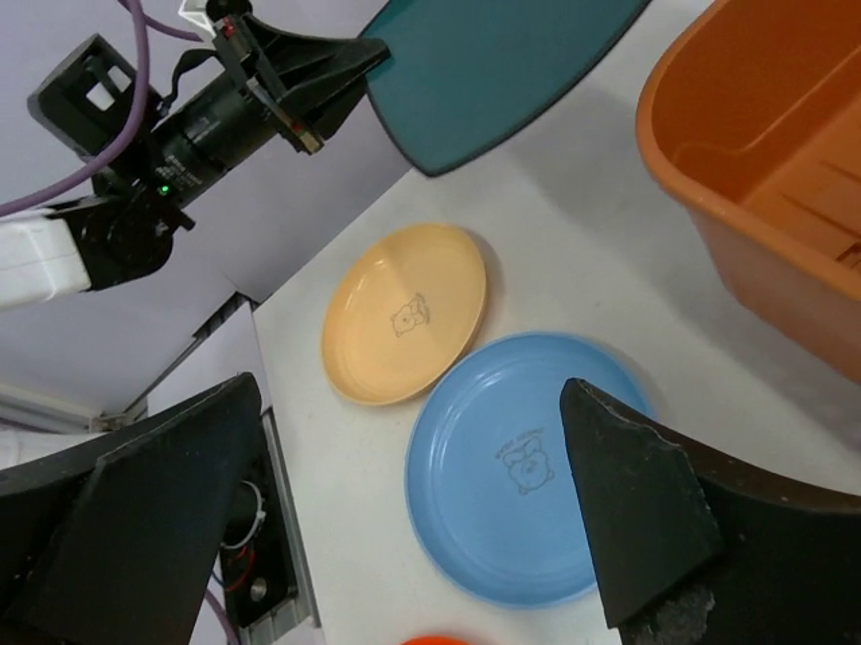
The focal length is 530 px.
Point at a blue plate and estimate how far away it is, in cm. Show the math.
Location: (491, 496)
Edge pixels: (474, 594), (563, 335)
Size in pixels = √((563 − 474)² + (594 − 335)²) = 274 px
Physical size ≈ 19.8 cm
Depth = focal length × physical size / size in pixels = 530 × 19.8 / 274 = 38.3 cm
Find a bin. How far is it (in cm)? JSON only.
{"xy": [748, 113], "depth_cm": 32.3}
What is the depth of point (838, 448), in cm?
30.1
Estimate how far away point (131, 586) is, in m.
0.087
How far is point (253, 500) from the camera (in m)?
0.527
